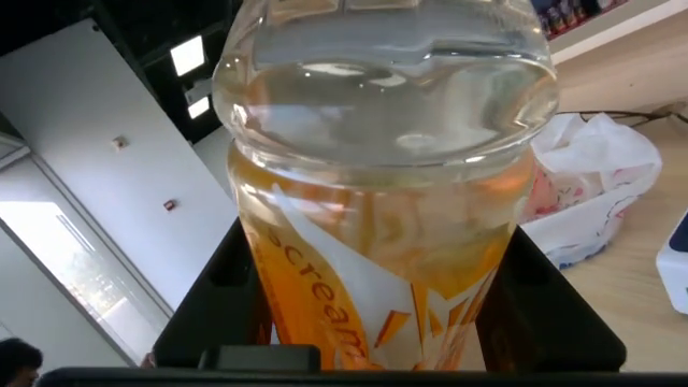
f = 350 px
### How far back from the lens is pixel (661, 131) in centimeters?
52.9 centimeters.

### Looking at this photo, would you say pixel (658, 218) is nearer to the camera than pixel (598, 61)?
Yep.

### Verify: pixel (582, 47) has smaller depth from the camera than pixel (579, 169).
Nope.

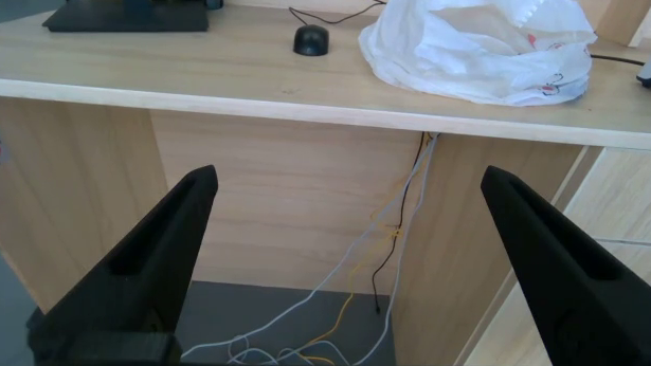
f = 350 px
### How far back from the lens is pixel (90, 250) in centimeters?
72.5 centimeters.

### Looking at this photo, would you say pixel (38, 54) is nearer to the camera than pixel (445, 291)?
Yep.

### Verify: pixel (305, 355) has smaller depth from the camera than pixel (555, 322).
Nope.

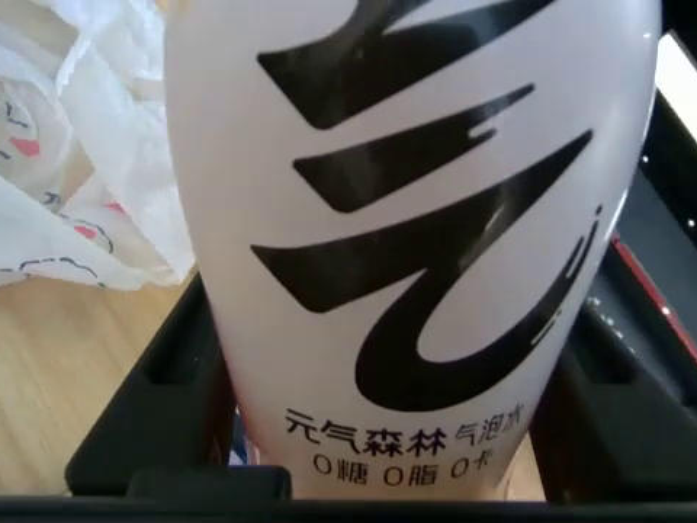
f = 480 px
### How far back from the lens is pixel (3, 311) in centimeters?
21.7 centimeters.

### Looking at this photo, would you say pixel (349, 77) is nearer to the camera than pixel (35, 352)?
Yep.

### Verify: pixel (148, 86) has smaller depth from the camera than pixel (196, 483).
Nope.

